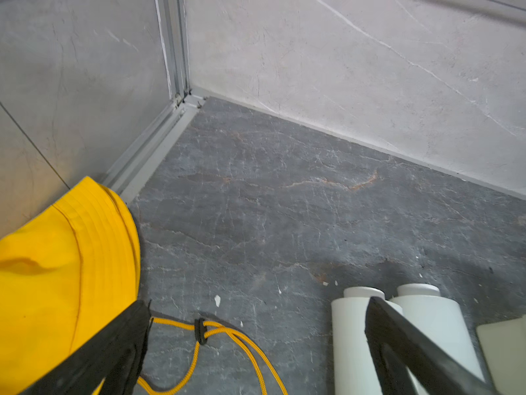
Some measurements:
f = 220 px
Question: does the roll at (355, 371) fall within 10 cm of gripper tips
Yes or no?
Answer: no

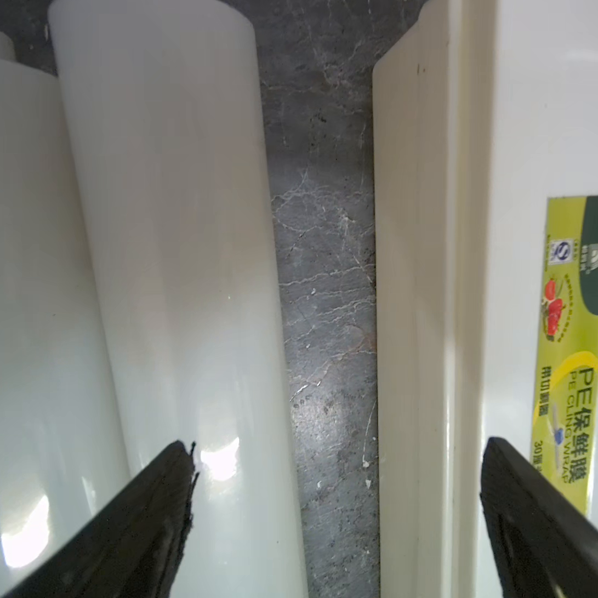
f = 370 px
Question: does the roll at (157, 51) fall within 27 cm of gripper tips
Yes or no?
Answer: yes

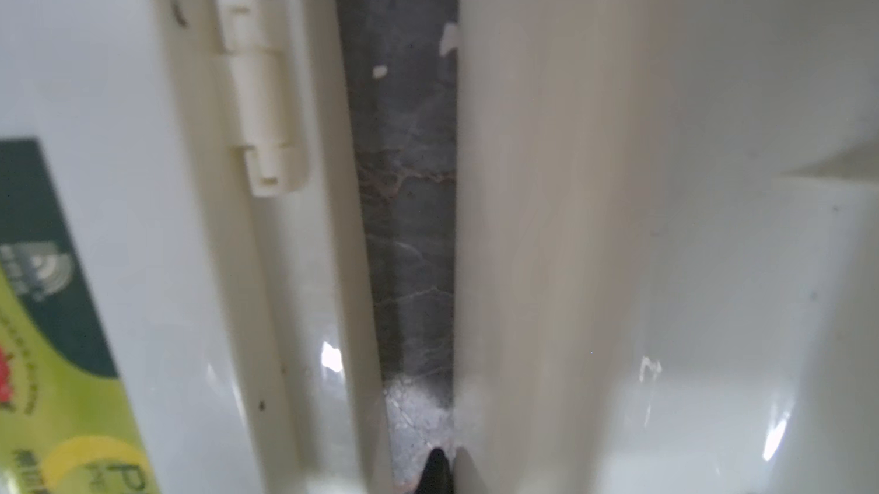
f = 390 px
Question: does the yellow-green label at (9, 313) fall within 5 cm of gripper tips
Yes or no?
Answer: no

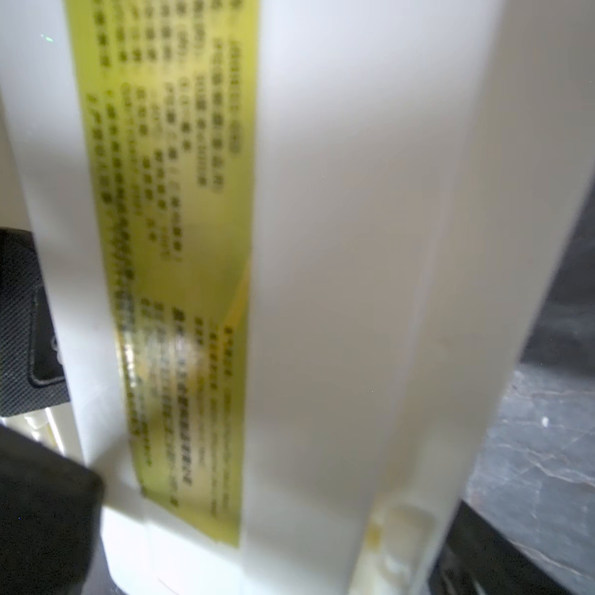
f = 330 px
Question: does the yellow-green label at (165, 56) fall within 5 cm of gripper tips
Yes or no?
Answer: no

